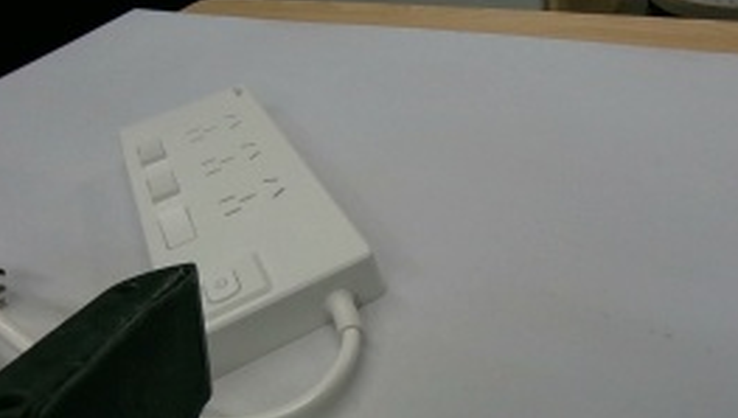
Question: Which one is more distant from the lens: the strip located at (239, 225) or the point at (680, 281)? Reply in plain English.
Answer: Probably the strip located at (239, 225).

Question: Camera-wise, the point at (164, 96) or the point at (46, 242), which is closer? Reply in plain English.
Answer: The point at (46, 242) is nearer the lens.

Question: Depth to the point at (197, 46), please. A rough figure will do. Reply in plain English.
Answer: About 0.57m from the camera.

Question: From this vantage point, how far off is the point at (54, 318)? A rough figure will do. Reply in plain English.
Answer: Depth: 0.30m.

